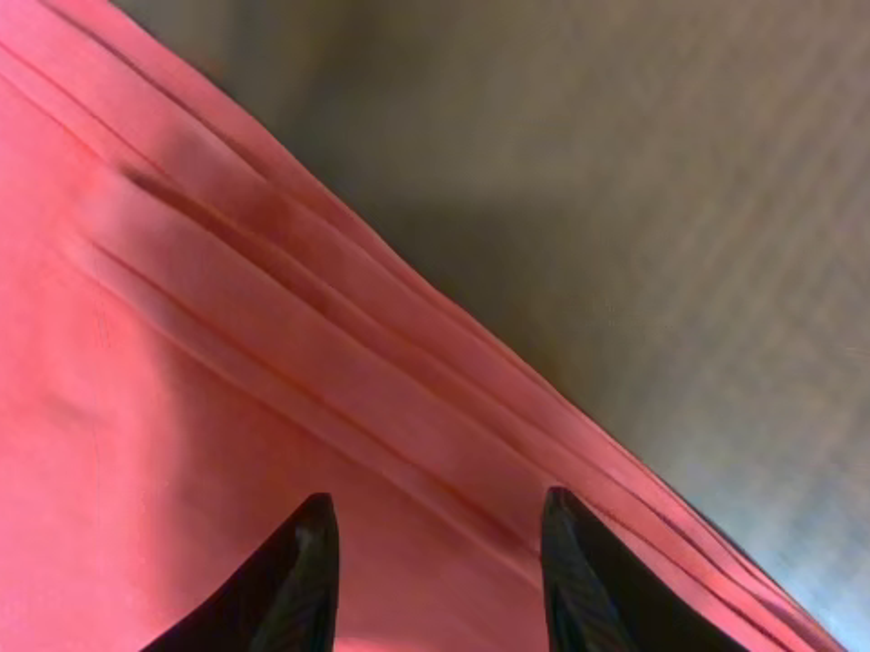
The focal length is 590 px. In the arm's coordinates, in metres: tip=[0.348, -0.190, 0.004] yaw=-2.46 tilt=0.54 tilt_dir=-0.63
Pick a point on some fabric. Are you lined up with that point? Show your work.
Fabric: at (164, 355)
Spot straight below the gripper: (445, 519)
Gap right in the image ≈ -0.056 m
Gap up in the image ≈ 0.030 m
Image right, in the arm's axes = (cos(yaw), sin(yaw)) = (cos(-2.46), sin(-2.46)) = (-0.777, -0.630)
Image up, in the arm's axes = (-sin(yaw), cos(yaw)) = (0.630, -0.777)
Move = gap right · image right + gap up · image up = -0.056 · (-0.777, -0.630) + 0.030 · (0.630, -0.777) = (0.062, 0.012) m
Target = tip + move = (0.348, -0.190) + (0.062, 0.012) = (0.410, -0.178) m
Distance to move = √(0.062² + 0.012²) = 0.063 m
Lined up (within 0.02 m)? 0.063 ≥ 0.02, so no
